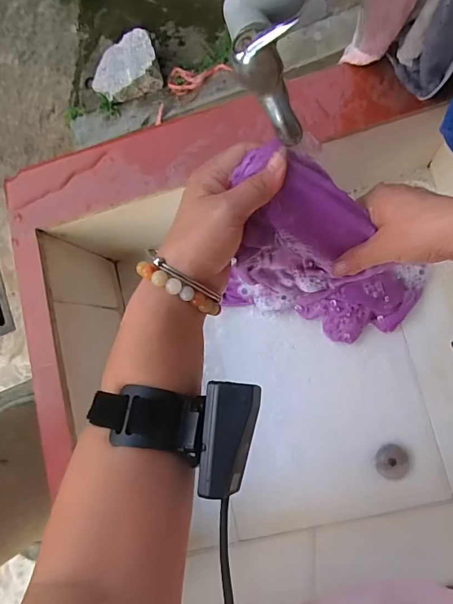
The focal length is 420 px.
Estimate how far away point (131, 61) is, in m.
1.315
